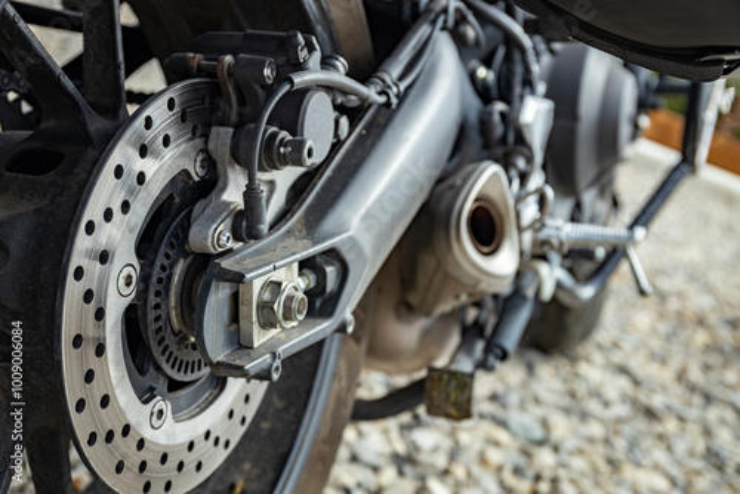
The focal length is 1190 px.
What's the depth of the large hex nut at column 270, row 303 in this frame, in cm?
70.7 cm from the camera.
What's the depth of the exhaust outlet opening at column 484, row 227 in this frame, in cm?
90.4 cm from the camera.
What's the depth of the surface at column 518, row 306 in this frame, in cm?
99.9 cm from the camera.
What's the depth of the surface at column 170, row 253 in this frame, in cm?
69.8 cm from the camera.
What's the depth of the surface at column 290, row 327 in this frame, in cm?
73.0 cm from the camera.
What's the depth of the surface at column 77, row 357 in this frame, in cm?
64.2 cm from the camera.
